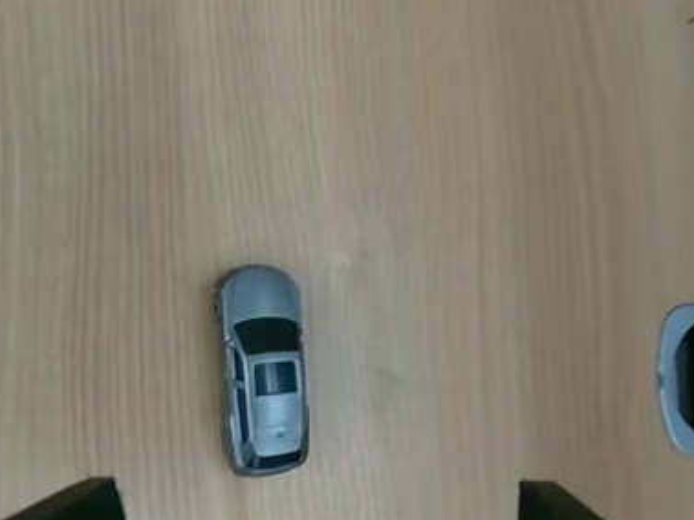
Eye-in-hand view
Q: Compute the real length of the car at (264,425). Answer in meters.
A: 0.067 meters
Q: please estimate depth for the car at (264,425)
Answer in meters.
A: 0.223 meters
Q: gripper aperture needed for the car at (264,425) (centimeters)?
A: 2.5 centimeters
